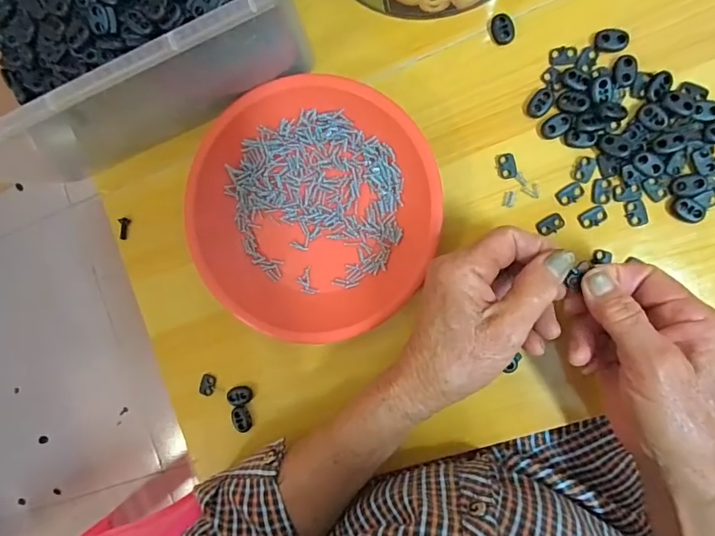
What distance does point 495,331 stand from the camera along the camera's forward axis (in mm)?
253

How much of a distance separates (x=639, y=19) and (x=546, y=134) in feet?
0.31

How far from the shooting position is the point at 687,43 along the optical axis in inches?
12.15

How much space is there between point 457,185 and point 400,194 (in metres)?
0.04

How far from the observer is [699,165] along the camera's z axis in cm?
31.2

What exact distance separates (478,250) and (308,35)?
0.23m

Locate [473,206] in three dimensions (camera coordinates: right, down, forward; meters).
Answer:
(0.088, -0.047, 0.344)

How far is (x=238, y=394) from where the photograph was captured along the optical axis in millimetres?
377

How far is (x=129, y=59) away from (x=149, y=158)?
19.9cm

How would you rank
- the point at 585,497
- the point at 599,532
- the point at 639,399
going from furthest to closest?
the point at 585,497 > the point at 599,532 > the point at 639,399

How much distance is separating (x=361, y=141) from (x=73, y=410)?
3.106 ft

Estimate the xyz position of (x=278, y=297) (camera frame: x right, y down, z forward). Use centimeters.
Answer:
(-6.2, 2.3, 35.9)

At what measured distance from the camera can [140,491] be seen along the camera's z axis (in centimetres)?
96.4

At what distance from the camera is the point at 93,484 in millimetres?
961

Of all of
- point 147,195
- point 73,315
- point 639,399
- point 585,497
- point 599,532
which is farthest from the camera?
point 73,315

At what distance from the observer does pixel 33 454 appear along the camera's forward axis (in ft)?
3.14

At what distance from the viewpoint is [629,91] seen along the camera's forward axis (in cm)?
31.9

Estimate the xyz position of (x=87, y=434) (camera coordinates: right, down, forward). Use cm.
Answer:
(-56.6, 34.9, 95.1)

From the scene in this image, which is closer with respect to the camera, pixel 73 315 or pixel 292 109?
pixel 292 109

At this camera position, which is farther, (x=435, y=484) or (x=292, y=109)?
(x=292, y=109)

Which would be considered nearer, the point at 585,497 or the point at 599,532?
the point at 599,532

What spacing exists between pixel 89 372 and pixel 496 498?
0.94 m

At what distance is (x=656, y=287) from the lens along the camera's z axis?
26.4 cm
